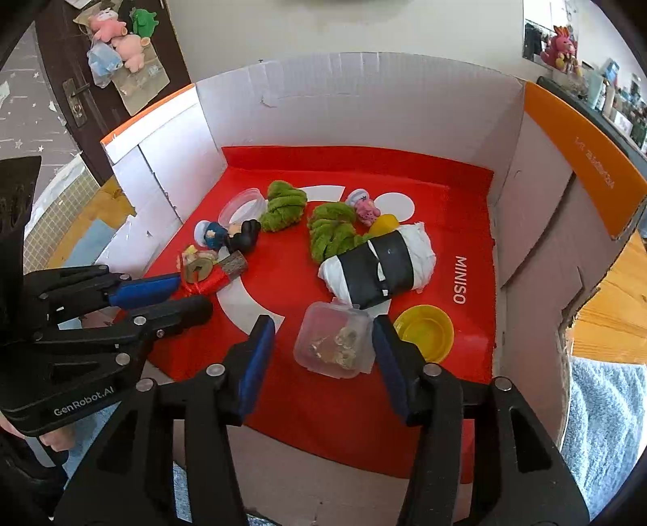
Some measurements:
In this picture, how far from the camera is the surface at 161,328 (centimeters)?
From where the picture was taken, the surface at 161,328 is about 10.6 centimeters away.
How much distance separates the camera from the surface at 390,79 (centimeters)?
Judging by eye, the surface at 390,79 is 13.7 centimeters from the camera.
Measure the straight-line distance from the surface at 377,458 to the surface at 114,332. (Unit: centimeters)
Measured point to point, the surface at 377,458 and the surface at 114,332 are 13.1 centimeters apart.
